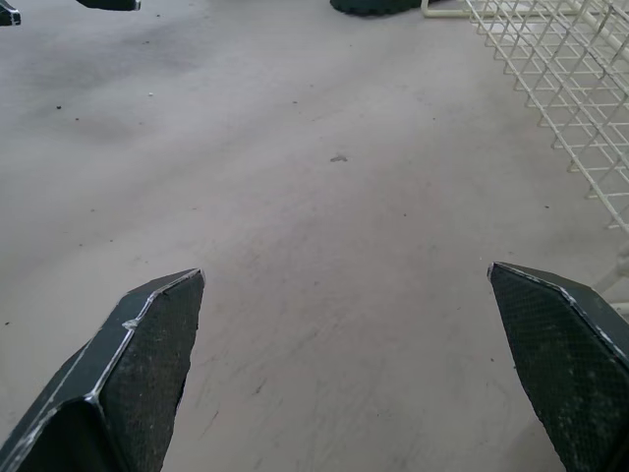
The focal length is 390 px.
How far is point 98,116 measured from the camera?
8.19 inches

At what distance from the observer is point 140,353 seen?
66mm

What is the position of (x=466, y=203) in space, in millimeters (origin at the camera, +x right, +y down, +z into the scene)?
(68, -16, 172)

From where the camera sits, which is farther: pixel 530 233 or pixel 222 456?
pixel 530 233

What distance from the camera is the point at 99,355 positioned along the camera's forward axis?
0.061m

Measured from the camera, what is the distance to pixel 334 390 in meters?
0.123

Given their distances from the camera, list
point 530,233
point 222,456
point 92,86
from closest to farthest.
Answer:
point 222,456
point 530,233
point 92,86

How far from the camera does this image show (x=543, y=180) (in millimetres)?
179

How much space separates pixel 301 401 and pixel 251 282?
48 millimetres

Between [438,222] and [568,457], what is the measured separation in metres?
0.107

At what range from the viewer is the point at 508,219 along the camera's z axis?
0.166m

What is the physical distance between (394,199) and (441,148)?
45mm

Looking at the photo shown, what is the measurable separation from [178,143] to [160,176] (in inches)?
0.97

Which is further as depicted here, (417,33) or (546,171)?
(417,33)

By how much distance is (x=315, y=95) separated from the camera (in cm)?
22.2

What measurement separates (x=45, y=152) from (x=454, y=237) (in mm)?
199

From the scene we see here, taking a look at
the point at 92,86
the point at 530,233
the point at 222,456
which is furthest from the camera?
the point at 92,86

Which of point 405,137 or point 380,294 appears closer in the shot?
point 380,294

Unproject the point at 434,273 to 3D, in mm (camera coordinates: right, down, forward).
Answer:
(47, 14, 150)

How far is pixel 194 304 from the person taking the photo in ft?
0.309

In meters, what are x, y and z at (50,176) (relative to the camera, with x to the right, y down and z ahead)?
(-0.125, -0.029, 0.180)

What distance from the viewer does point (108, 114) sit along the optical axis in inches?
8.23

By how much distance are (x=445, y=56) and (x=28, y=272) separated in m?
0.257
